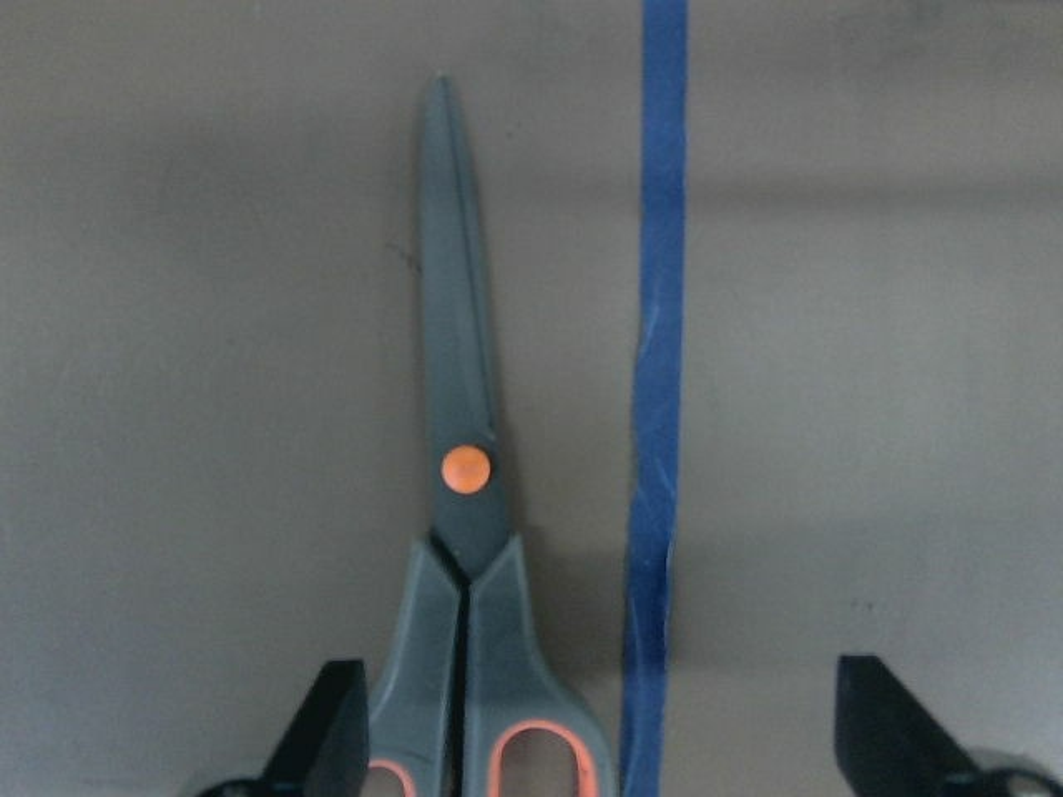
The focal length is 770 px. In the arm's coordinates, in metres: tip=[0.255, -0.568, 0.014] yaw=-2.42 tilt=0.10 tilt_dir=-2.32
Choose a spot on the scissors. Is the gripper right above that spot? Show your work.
Scissors: at (467, 681)
Spot straight below the gripper: (583, 645)
Gap right in the picture: about -0.027 m
Gap up in the picture: about -0.003 m
Picture right, in the arm's axes = (cos(yaw), sin(yaw)) = (cos(-2.42), sin(-2.42)) = (-0.751, -0.661)
Picture up, in the arm's axes = (-sin(yaw), cos(yaw)) = (0.661, -0.751)
Move = gap right * picture right + gap up * picture up = -0.027 * (-0.751, -0.661) + (-0.003) * (0.661, -0.751) = (0.018, 0.020) m
Goal = tip + move = (0.255, -0.568) + (0.018, 0.020) = (0.273, -0.548) m
Length of the move = sqrt(0.018^2 + 0.020^2) = 0.027 m
Lined up (within 0.02 m)? 0.027 >= 0.02, so no
